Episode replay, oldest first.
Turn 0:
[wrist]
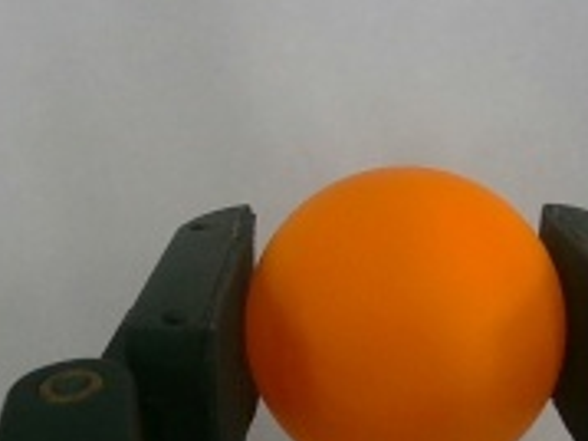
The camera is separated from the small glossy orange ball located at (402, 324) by 8.6cm.
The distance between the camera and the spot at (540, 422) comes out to 13.5cm.
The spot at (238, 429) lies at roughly 8.9cm from the camera.
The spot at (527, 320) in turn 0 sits 8.7cm from the camera.
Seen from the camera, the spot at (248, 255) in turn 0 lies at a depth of 10.3cm.
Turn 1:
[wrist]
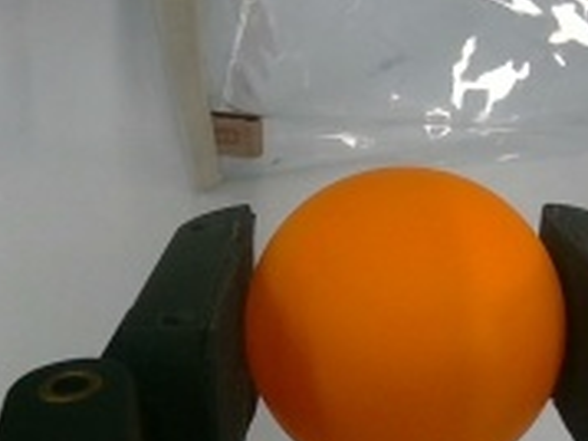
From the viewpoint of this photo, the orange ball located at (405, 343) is 8.4cm away.
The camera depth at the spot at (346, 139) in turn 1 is 29.8cm.
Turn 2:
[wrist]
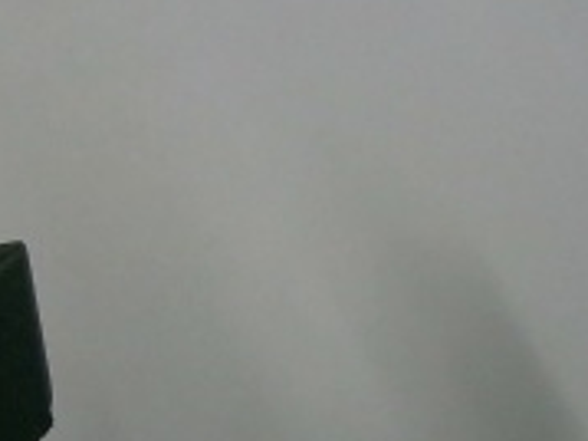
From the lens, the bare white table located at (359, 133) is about 17.6cm away.
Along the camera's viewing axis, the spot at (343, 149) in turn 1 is 29.7cm out.
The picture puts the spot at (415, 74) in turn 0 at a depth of 14.9cm.
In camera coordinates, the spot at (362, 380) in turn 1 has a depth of 8.5cm.
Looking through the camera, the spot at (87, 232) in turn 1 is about 30.3cm away.
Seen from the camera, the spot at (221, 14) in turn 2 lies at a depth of 19.4cm.
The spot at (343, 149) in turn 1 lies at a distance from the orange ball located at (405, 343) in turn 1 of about 21.7cm.
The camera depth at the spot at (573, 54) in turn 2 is 17.4cm.
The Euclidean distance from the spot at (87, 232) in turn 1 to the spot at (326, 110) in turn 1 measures 11.2cm.
